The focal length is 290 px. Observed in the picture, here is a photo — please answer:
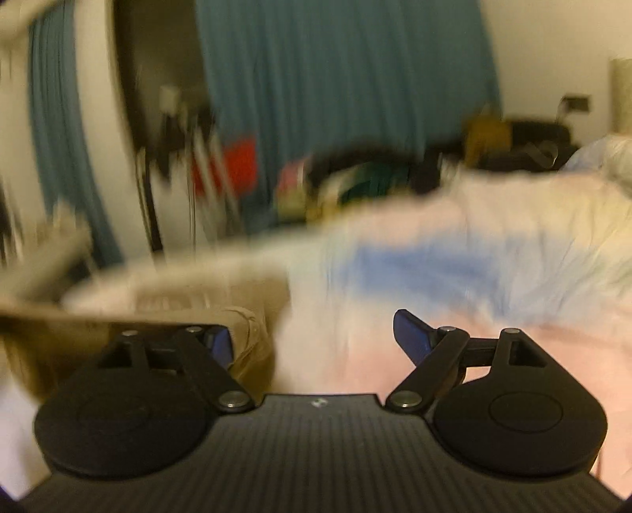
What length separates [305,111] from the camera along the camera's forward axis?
1.48m

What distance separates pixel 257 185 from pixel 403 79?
1.04m

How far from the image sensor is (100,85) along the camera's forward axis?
1.29m

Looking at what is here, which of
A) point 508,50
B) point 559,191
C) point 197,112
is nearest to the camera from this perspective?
point 559,191

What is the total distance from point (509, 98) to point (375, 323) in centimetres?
193.4

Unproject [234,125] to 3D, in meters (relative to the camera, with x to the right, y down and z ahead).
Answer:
(-0.461, -0.644, 1.443)

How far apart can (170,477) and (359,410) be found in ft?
0.13

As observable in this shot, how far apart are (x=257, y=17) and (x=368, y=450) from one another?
1.78 m

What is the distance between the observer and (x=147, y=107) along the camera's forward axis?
154.2 centimetres

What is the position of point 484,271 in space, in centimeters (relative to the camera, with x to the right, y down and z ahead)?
(23.5, 3.8, 37.5)

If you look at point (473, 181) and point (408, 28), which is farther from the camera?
point (408, 28)

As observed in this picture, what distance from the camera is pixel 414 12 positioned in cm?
128.3

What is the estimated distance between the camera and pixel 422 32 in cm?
134.0

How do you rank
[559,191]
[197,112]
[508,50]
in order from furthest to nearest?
1. [508,50]
2. [197,112]
3. [559,191]

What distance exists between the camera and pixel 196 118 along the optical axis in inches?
40.52

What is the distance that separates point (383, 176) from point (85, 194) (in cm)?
181.2

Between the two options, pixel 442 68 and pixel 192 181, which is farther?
pixel 442 68

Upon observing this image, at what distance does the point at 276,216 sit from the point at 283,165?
1.158 ft

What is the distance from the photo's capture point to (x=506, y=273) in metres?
0.36

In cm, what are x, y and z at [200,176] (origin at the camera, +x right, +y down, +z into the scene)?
(-48.5, -28.0, 110.6)

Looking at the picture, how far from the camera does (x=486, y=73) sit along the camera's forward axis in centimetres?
147.5

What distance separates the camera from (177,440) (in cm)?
4.1

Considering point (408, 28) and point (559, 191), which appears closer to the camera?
point (559, 191)
